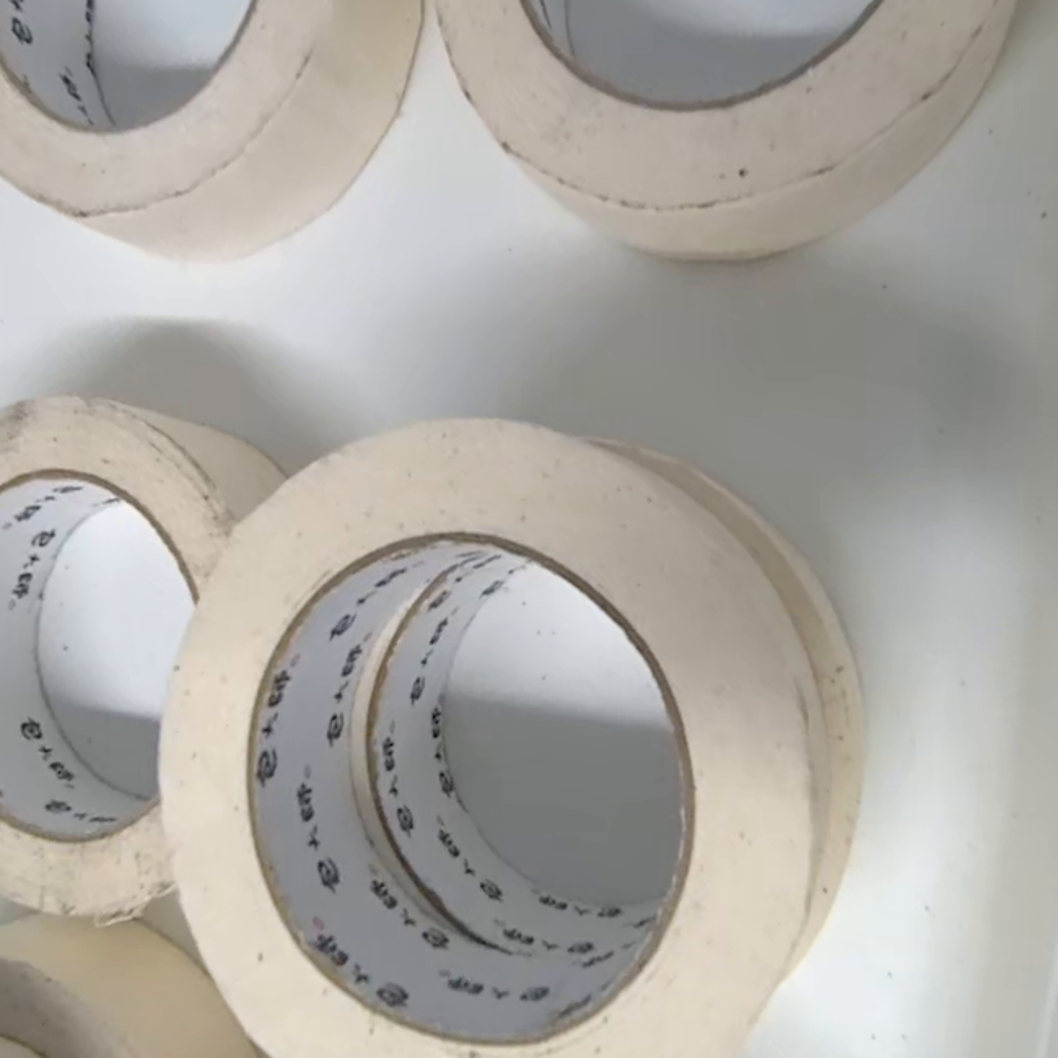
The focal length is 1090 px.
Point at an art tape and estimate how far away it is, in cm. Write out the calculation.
Location: (502, 1016)
Endpoints: (172, 681), (828, 900)
Size in pixels = √((828 - 172)² + (900 - 681)²) = 692 px
Real size ≈ 12.0 cm
Distance = focal length × real size / size in pixels = 1090 × 12.0 / 692 = 18.9 cm
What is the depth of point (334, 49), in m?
0.237
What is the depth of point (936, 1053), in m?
0.231
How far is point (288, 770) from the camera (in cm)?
20.7
